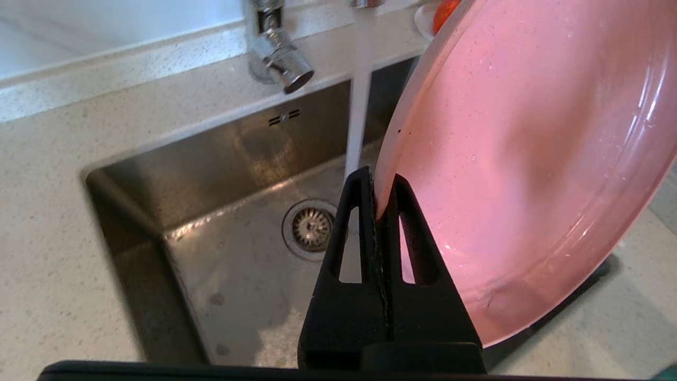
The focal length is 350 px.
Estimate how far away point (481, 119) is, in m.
0.153
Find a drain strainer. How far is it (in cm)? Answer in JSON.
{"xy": [309, 218], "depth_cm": 66.0}
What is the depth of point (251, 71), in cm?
47.6
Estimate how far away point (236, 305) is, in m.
0.576
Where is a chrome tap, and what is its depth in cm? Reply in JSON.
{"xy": [281, 66], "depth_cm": 39.3}
